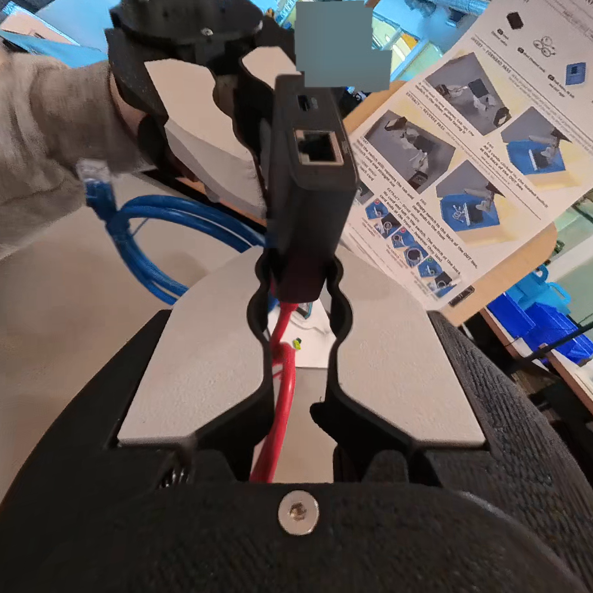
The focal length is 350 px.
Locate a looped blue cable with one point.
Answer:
[157,239]

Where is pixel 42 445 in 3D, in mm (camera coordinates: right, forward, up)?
(-46, 66, -26)

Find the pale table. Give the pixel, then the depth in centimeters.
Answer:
(0, 350), 28.3 centimeters

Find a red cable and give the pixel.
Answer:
(287, 373)

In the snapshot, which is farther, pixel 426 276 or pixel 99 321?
pixel 426 276

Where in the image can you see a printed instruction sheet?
(514,136)

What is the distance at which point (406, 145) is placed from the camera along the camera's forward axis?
488 mm

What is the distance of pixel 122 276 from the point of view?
40.7 cm

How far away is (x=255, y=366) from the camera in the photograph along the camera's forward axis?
0.08m

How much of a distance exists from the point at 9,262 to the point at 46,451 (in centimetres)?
35.2

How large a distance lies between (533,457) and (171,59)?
0.20 m

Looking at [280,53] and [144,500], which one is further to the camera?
[280,53]

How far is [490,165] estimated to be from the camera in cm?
46.3

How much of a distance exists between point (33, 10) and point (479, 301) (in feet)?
10.24

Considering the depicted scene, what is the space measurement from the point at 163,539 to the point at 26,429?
0.943 ft

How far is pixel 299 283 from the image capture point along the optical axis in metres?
0.12

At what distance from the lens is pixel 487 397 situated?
72 millimetres

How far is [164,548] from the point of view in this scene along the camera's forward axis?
49mm

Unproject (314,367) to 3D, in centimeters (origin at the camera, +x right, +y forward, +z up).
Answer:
(2.9, 53.9, -10.6)

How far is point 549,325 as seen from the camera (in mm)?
1761
